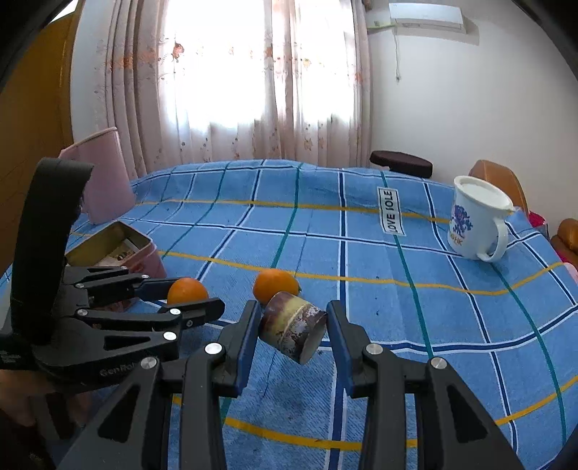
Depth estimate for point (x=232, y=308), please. 19.5 centimeters
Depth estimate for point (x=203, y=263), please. 25.1 centimeters
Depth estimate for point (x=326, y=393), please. 12.6 centimeters
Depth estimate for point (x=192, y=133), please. 98.1 centimeters
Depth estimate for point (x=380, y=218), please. 32.5 centimeters
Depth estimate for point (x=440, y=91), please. 138.5 centimeters
